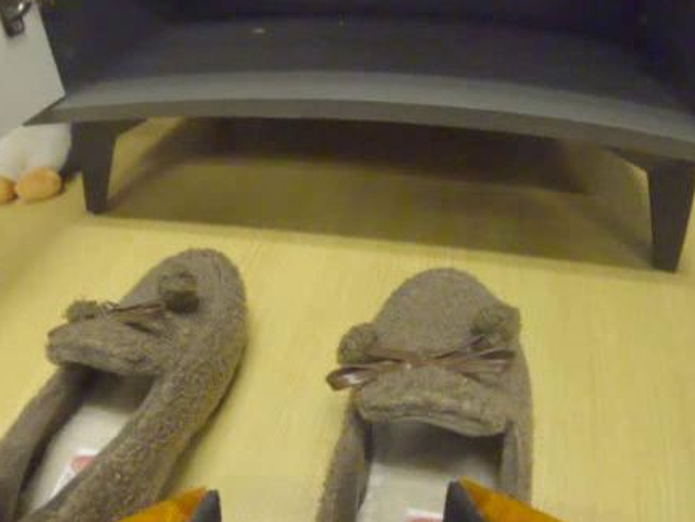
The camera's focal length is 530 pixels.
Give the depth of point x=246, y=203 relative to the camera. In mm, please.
408 mm.
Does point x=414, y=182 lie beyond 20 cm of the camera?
Yes.
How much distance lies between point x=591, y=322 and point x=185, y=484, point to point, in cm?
25.9 cm.
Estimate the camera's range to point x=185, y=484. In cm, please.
22.0 cm.
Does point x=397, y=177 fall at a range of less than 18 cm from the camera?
No.
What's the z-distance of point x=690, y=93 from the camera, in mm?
281 mm.
